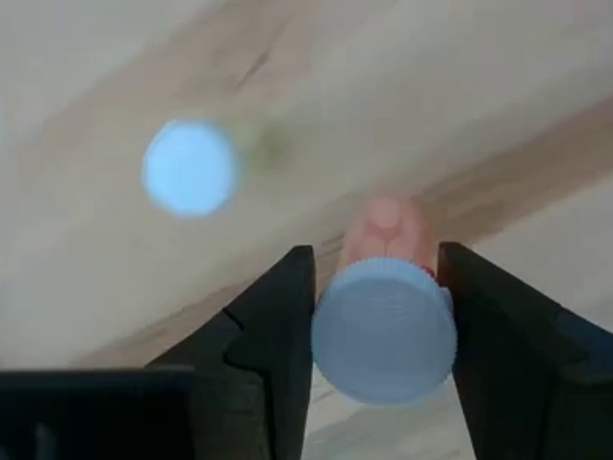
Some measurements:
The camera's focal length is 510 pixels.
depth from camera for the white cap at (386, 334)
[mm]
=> 84mm.
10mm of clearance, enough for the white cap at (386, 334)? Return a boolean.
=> False
